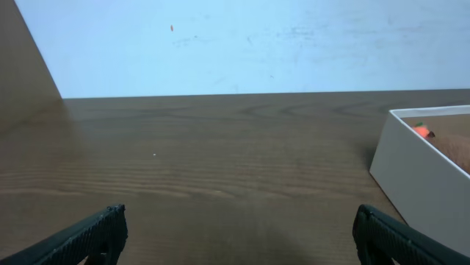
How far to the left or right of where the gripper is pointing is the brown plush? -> right: 22.6 cm
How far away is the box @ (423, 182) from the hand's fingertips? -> 24.3 cm
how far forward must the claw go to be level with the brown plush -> 14.5 cm
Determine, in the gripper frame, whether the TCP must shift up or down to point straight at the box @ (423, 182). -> down
